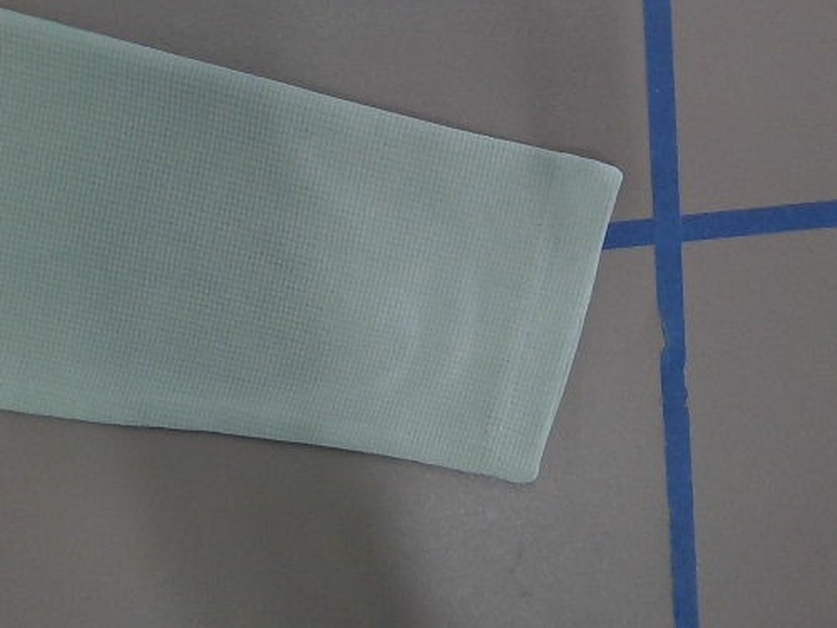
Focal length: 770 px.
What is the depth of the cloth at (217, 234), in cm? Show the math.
True size ≈ 13.5 cm
Edges: (168, 426), (257, 78)
Size in pixels = √((257 − 168)² + (426 − 78)²) = 359 px
Depth = focal length × true size ÷ size in pixels = 770 × 13.5 ÷ 359 = 29.0 cm
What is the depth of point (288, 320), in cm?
29.2
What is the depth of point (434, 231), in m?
0.288
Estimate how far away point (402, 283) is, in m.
0.290
